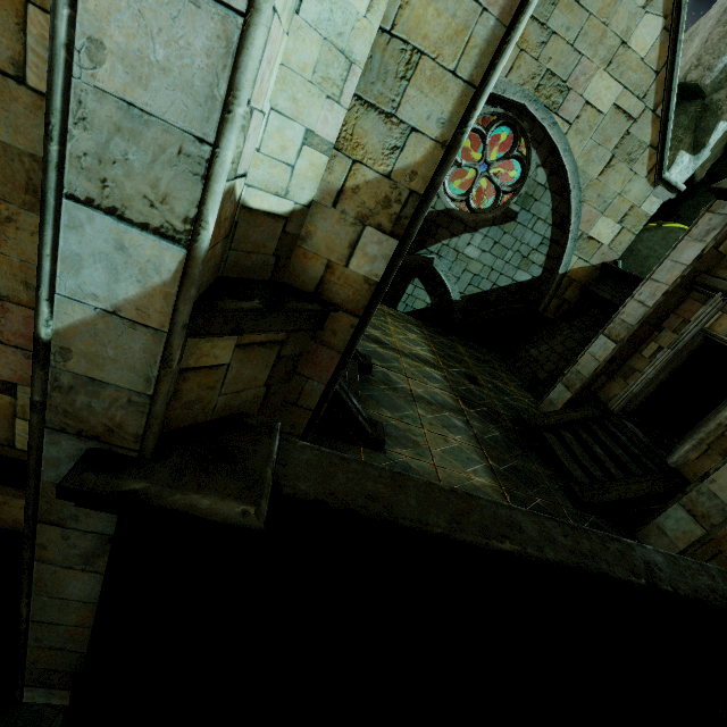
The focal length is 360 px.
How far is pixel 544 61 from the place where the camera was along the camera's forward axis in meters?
9.58

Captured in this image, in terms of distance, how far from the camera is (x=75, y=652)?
4.17 m

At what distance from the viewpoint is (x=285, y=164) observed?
107 inches

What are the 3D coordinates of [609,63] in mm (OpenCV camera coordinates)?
(6554, -8007, 9688)

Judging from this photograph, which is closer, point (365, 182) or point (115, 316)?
point (115, 316)

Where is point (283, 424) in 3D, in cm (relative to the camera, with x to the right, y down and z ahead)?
(-85, 65, 388)

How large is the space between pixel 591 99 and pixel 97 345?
13.3 m

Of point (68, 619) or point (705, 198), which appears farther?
point (705, 198)

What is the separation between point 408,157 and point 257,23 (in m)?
1.66

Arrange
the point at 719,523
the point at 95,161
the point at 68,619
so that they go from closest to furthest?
the point at 95,161
the point at 68,619
the point at 719,523

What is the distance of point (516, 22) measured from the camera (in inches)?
101

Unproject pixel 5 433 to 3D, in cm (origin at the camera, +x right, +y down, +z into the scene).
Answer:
(-316, 62, 321)

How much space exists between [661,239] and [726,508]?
48.1 ft

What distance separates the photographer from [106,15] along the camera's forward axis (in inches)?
60.9

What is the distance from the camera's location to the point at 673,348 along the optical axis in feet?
27.2

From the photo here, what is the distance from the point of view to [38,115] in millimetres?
2107

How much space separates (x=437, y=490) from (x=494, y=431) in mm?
4721

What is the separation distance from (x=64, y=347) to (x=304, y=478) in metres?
2.11

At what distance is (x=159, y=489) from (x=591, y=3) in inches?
543

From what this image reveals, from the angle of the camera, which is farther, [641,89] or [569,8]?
[641,89]

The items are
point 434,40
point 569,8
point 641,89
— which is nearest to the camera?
point 434,40

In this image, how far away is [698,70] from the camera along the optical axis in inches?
543

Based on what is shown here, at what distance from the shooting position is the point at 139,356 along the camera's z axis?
235cm
